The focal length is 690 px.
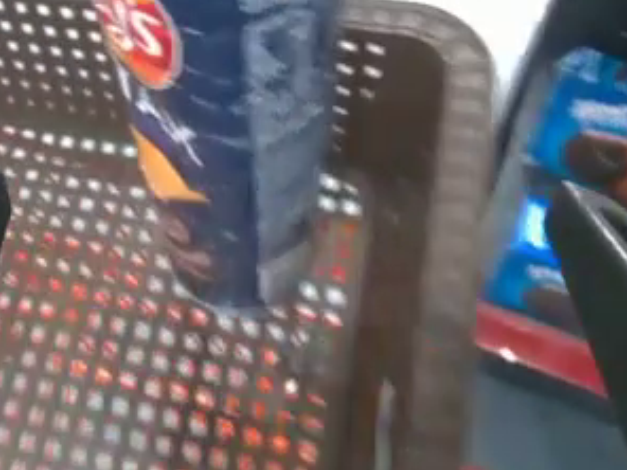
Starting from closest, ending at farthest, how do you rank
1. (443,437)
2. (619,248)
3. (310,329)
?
1. (619,248)
2. (443,437)
3. (310,329)

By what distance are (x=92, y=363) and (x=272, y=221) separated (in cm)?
11.4

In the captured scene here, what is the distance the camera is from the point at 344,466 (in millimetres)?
266

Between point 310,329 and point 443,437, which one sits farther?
point 310,329

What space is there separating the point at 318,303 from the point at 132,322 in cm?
8.0

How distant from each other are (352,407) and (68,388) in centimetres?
11.5

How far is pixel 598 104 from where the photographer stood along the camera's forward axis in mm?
594

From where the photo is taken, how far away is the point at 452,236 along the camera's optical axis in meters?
0.231

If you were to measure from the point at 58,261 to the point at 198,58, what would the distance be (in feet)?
0.589

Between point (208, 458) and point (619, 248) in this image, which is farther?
point (208, 458)

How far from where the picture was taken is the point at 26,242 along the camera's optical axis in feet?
0.996

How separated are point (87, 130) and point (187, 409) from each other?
0.481 ft

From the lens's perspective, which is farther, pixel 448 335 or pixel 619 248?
pixel 448 335

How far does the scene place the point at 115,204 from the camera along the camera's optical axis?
0.313 m

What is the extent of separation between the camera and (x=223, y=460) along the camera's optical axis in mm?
264

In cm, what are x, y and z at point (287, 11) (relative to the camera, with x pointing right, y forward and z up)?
(-0.6, 14.6, 4.7)

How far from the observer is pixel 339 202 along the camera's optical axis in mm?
318

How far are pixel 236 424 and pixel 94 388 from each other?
0.060m

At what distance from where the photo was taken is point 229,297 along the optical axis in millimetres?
270

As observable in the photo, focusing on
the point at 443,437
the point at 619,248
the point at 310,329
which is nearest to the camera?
the point at 619,248

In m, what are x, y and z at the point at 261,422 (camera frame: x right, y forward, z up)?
(-0.021, 0.271, -0.074)

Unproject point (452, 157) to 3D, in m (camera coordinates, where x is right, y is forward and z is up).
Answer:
(0.046, 0.246, 0.026)

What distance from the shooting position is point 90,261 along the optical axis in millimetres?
299
